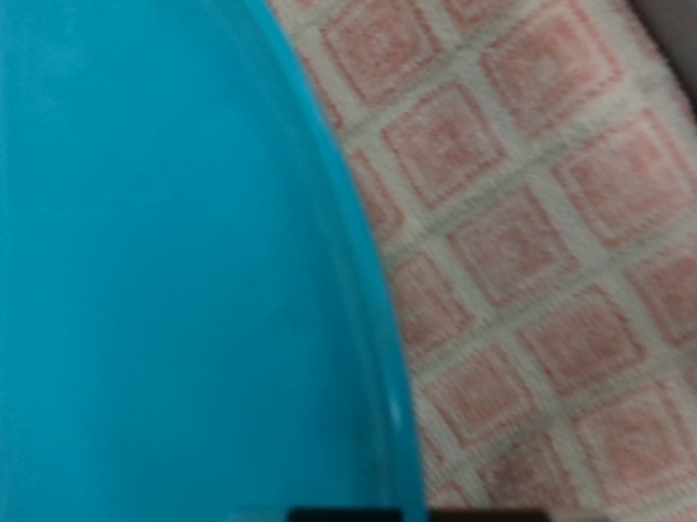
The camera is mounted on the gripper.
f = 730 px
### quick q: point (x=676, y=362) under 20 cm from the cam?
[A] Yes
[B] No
A

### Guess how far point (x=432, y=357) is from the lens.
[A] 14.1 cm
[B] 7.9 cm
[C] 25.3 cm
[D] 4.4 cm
A

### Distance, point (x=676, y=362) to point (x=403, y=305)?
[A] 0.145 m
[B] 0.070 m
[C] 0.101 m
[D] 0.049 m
D

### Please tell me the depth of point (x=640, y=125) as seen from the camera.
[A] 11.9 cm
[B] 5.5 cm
A

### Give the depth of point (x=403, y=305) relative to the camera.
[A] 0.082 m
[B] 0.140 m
B

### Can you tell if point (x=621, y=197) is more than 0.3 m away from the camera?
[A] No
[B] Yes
A

